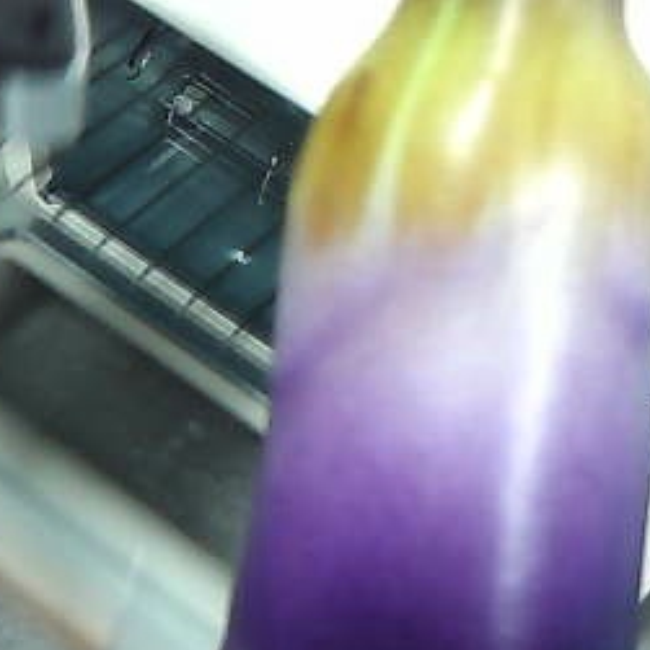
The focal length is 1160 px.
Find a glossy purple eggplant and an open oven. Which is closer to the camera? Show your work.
Glossy purple eggplant: pixel (457, 625), depth ≈ 9.0 cm
Open oven: pixel (167, 169), depth ≈ 58.1 cm
Compare the depths: 9.0 < 58.1
Answer: glossy purple eggplant
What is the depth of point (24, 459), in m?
0.523
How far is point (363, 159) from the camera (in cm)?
9.6
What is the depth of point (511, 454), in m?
0.091
